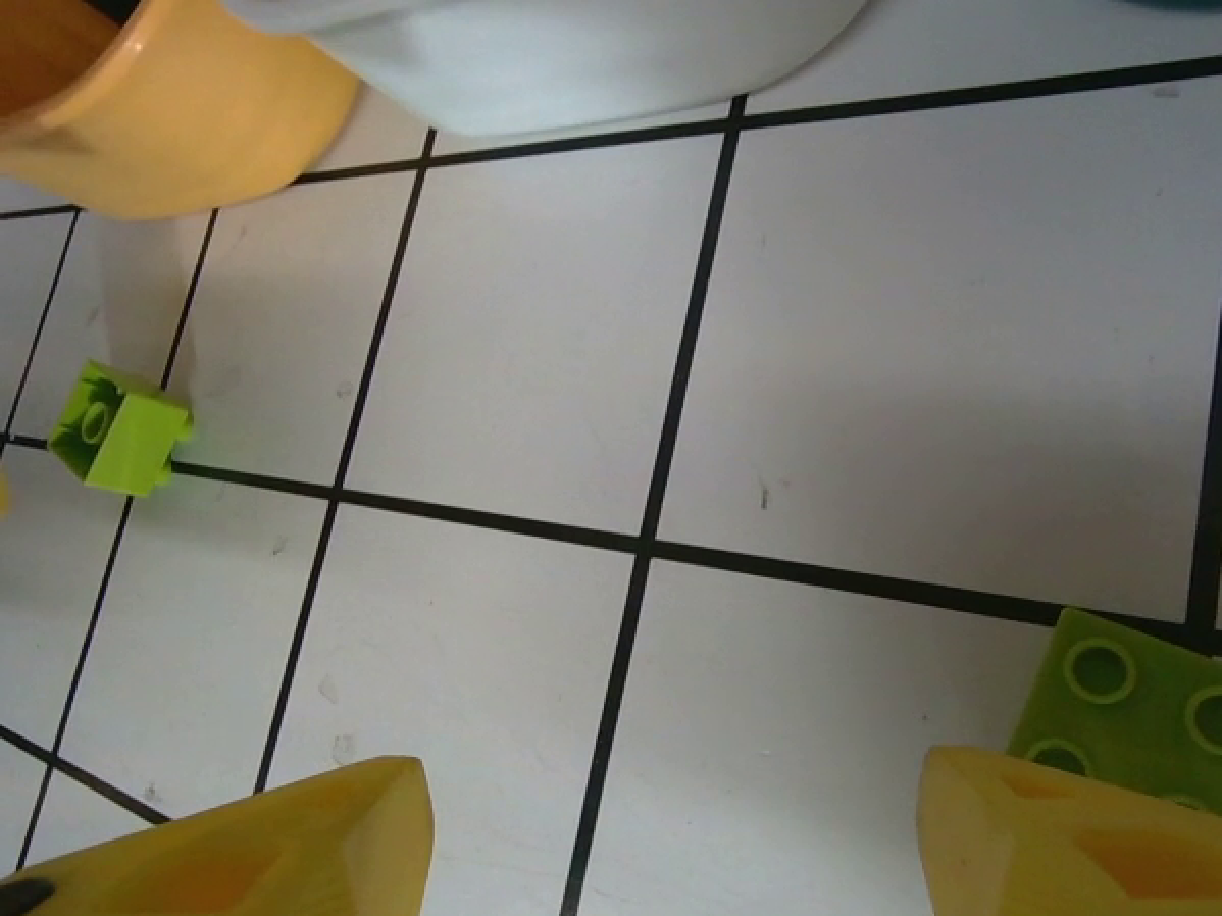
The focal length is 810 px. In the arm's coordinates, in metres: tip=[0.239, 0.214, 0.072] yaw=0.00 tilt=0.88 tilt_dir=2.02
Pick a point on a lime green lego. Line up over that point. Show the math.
Lime green lego: at (119, 429)
Where the gripper would land: (827, 776)
Gap right in the picture ≈ -0.203 m
Gap up in the picture ≈ 0.100 m
Picture right, in the arm's axes = (cos(yaw), sin(yaw)) = (cos(0.00), sin(0.00)) = (1.000, 0.000)
Picture up, in the arm's axes = (-sin(yaw), cos(yaw)) = (0.000, 1.000)
Move = gap right * picture right + gap up * picture up = -0.203 * (1.000, 0.000) + 0.100 * (0.000, 1.000) = (-0.203, 0.100) m
New position = tip + move = (0.239, 0.214) + (-0.203, 0.100) = (0.036, 0.314) m
Distance to move = sqrt((-0.203)^2 + 0.100^2) = 0.226 m
Lined up before the move (within 0.02 m)? 0.226 >= 0.02, so no
